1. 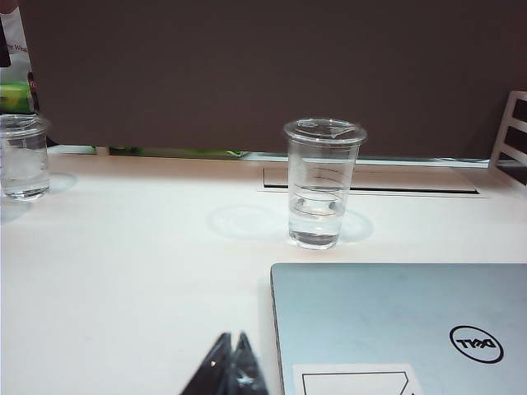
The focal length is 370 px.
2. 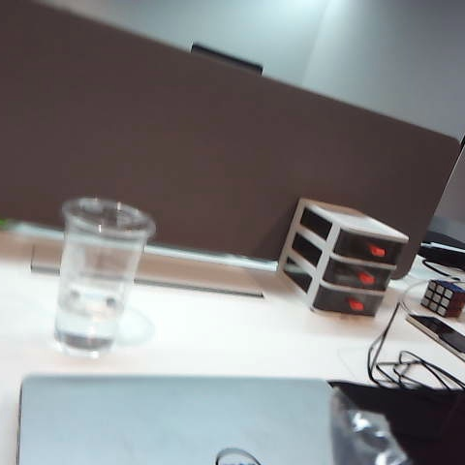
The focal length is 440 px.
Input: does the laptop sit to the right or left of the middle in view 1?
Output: right
